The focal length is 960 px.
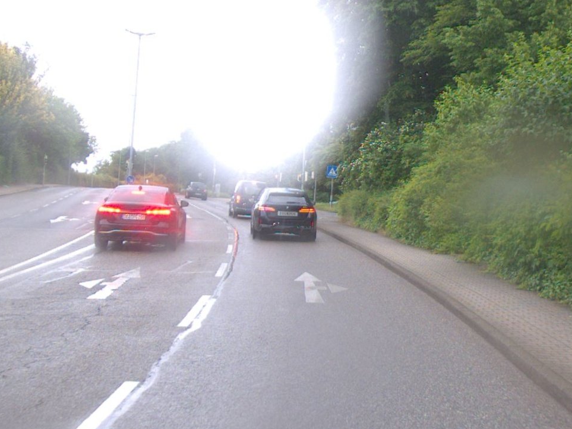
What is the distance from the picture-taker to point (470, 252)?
66.7ft

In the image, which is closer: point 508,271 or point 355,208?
point 508,271

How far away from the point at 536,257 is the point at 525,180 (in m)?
1.24

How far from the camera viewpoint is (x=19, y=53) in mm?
79063

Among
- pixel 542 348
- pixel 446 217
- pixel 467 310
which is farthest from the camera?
pixel 446 217

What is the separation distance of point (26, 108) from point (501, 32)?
181 ft

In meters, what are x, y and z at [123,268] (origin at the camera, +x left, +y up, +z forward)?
(2.89, -0.93, 17.63)

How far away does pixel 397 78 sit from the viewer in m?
45.4

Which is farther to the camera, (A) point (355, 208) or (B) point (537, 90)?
(A) point (355, 208)

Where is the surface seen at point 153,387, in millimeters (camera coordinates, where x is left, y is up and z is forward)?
(977, -1227, 7361)

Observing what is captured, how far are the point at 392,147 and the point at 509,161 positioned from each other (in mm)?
20812

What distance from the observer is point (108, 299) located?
1316 cm

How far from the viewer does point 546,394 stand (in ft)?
23.6

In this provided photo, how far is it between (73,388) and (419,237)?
19664 mm

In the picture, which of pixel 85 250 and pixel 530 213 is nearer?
pixel 530 213

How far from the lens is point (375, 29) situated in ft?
127

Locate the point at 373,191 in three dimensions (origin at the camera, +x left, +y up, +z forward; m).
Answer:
(-3.73, 0.95, 40.57)

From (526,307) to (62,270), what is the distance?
887 centimetres

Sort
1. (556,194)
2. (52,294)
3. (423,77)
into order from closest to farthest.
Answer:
(556,194), (52,294), (423,77)

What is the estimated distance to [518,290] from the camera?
1377cm

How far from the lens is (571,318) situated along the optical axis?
10.8 meters

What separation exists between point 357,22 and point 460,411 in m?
34.0

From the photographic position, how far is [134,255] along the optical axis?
20.8m
